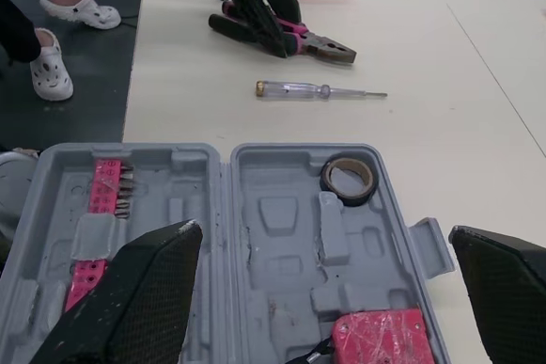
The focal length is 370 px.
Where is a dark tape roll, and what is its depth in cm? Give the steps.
Position in the image: (350, 164)
Edges: (325, 163), (371, 195)
Apparent size = sqrt((371 - 325)**2 + (195 - 163)**2) = 56 px
Real size ~ 4.3 cm
Distance from the camera = focal length * real size / apparent size = 370 * 4.3 / 56 = 28.4 cm
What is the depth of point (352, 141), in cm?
32.3
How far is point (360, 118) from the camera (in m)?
0.340
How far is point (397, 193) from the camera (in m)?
0.298
